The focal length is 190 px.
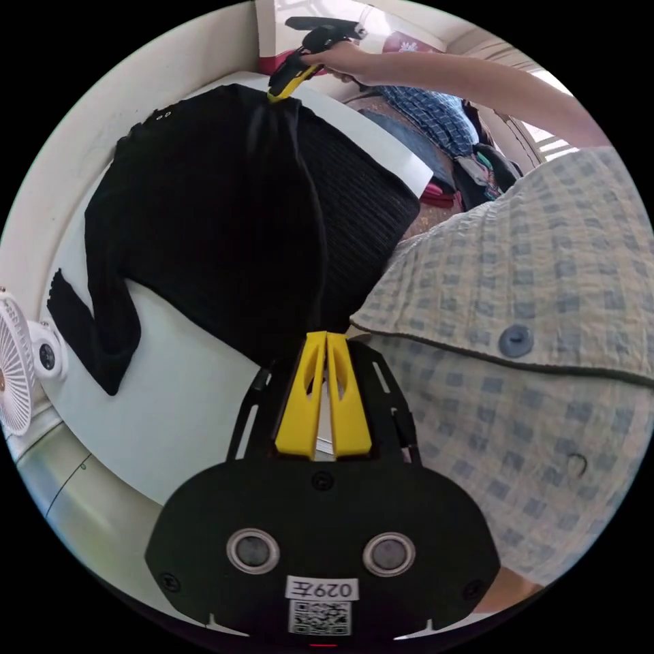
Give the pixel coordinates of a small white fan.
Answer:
(18, 362)

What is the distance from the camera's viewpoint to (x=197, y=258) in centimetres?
19.8

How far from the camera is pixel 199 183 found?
0.174m

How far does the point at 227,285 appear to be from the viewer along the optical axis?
0.697 ft

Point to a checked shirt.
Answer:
(531,353)

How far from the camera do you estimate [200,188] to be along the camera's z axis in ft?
0.578

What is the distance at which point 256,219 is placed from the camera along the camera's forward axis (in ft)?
0.682

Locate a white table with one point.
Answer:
(170,401)

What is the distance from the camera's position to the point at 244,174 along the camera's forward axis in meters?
0.186
